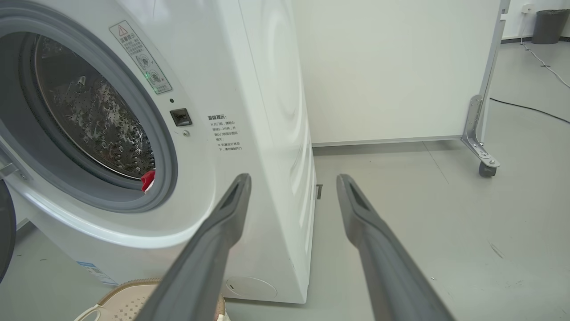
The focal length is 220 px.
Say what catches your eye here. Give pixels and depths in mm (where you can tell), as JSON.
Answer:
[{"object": "dark bin", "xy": [545, 24]}, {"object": "white panel", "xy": [379, 67], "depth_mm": 735}, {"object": "small wheel", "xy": [485, 170], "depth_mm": 704}]

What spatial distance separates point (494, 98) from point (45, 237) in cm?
238.9

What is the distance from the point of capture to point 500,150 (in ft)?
2.693

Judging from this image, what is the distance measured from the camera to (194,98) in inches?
9.15

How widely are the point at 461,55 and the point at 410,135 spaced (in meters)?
0.298

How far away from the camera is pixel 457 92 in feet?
2.410

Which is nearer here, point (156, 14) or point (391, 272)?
point (391, 272)

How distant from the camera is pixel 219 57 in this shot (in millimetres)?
207

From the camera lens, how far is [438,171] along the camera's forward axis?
791 millimetres

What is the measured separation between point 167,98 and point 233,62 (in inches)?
4.11

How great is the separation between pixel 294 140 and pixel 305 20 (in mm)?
481

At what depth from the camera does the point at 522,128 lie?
0.907 m

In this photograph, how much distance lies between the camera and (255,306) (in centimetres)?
52.5

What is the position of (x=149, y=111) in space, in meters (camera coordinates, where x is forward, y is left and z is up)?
(0.272, 0.164, 0.078)

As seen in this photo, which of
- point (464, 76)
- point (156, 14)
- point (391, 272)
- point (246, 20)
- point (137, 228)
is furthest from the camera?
point (464, 76)

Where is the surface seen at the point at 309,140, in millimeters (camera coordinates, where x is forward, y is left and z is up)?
(725, -91, 112)

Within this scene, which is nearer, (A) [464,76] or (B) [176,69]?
(B) [176,69]

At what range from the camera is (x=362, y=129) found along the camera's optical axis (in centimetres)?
87.6
